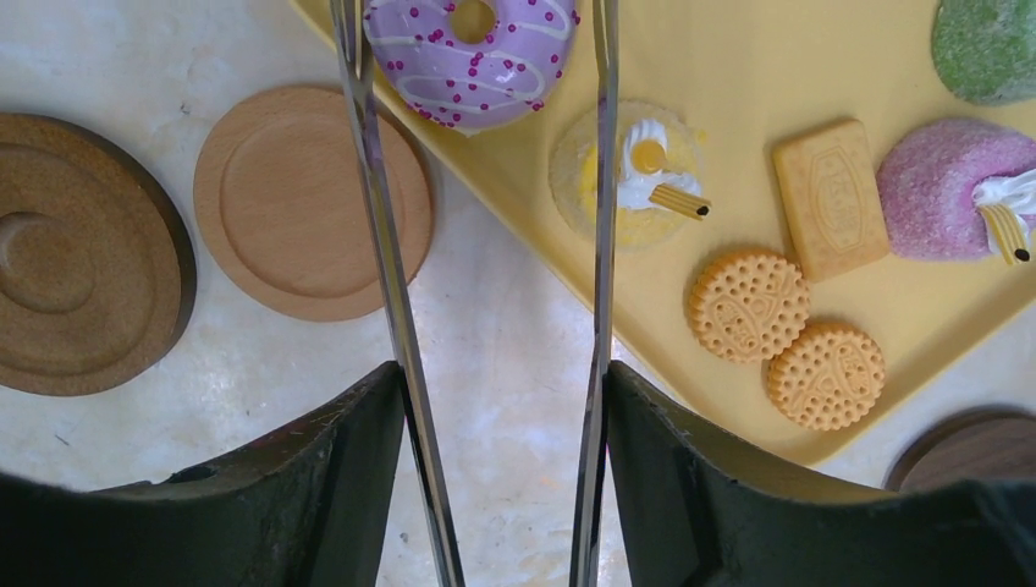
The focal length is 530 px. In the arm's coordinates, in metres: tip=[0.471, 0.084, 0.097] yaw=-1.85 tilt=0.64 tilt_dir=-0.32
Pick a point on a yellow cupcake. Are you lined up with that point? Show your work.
Yellow cupcake: pixel (649, 225)
Spot straight below the gripper: (501, 306)
Error right in the image ≈ 0.052 m
Error up in the image ≈ 0.037 m
Image right, in the arm's axes = (cos(yaw), sin(yaw)) = (cos(-1.85), sin(-1.85)) = (-0.276, -0.961)
Image up, in the arm's axes = (-sin(yaw), cos(yaw)) = (0.961, -0.276)
Move = error right × image right + error up × image up = 0.052 × (-0.276, -0.961) + 0.037 × (0.961, -0.276) = (0.021, -0.060) m
Goal = tip + move = (0.471, 0.084) + (0.021, -0.060) = (0.492, 0.024) m
Distance to move = √(0.021² + (-0.060)²) = 0.064 m
Lined up (within 0.02 m)? 0.064 ≥ 0.02, so no
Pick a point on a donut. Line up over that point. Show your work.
Donut: pixel (473, 86)
Spot straight below the gripper: (501, 306)
Error right in the image ≈ -0.010 m
Error up in the image ≈ 0.080 m
Image right, in the arm's axes = (cos(yaw), sin(yaw)) = (cos(-1.85), sin(-1.85)) = (-0.276, -0.961)
Image up, in the arm's axes = (-sin(yaw), cos(yaw)) = (0.961, -0.276)
Move = error right × image right + error up × image up = -0.010 × (-0.276, -0.961) + 0.080 × (0.961, -0.276) = (0.080, -0.012) m
Goal = tip + move = (0.471, 0.084) + (0.080, -0.012) = (0.551, 0.072) m
Distance to move = √(0.080² + (-0.012)²) = 0.081 m
Lined up already (within 0.02 m)? 0.081 ≥ 0.02, so no
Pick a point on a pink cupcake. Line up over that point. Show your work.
Pink cupcake: pixel (958, 152)
Spot straight below the gripper: (501, 306)
Error right in the image ≈ 0.161 m
Error up in the image ≈ 0.063 m
Image right, in the arm's axes = (cos(yaw), sin(yaw)) = (cos(-1.85), sin(-1.85)) = (-0.276, -0.961)
Image up, in the arm's axes = (-sin(yaw), cos(yaw)) = (0.961, -0.276)
Move = error right × image right + error up × image up = 0.161 × (-0.276, -0.961) + 0.063 × (0.961, -0.276) = (0.016, -0.172) m
Goal = tip + move = (0.471, 0.084) + (0.016, -0.172) = (0.487, -0.088) m
Distance to move = √(0.016² + (-0.172)²) = 0.173 m
Lined up already (within 0.02 m)? 0.173 ≥ 0.02, so no
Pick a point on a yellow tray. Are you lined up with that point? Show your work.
Yellow tray: pixel (764, 67)
Spot straight below the gripper: (501, 306)
Error right in the image ≈ 0.098 m
Error up in the image ≈ 0.094 m
Image right, in the arm's axes = (cos(yaw), sin(yaw)) = (cos(-1.85), sin(-1.85)) = (-0.276, -0.961)
Image up, in the arm's axes = (-sin(yaw), cos(yaw)) = (0.961, -0.276)
Move = error right × image right + error up × image up = 0.098 × (-0.276, -0.961) + 0.094 × (0.961, -0.276) = (0.063, -0.120) m
Goal = tip + move = (0.471, 0.084) + (0.063, -0.120) = (0.534, -0.036) m
Distance to move = √(0.063² + (-0.120)²) = 0.136 m
Lined up (within 0.02 m)? 0.136 ≥ 0.02, so no
